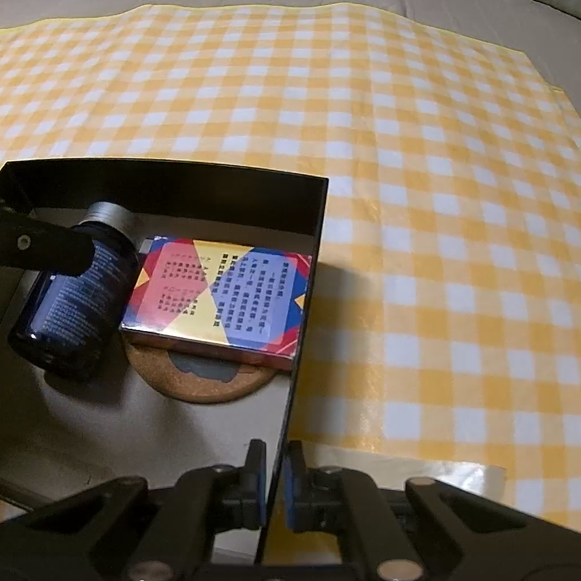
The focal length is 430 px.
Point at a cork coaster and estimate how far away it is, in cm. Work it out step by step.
Location: (206, 386)
Edge pixels: (190, 401), (199, 357)
Span in the image = sqrt((199 - 190)^2 + (401 - 357)^2) = 45 px
Actual span ≈ 2.4 cm
Depth = focal length * actual span / span in the image = 430 * 2.4 / 45 = 22.9 cm
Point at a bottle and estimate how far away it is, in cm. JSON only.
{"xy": [76, 302], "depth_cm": 19.0}
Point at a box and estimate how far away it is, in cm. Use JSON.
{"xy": [165, 169], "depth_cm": 21.1}
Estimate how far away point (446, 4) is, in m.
0.463
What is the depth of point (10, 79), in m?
0.366
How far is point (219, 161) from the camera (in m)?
0.294
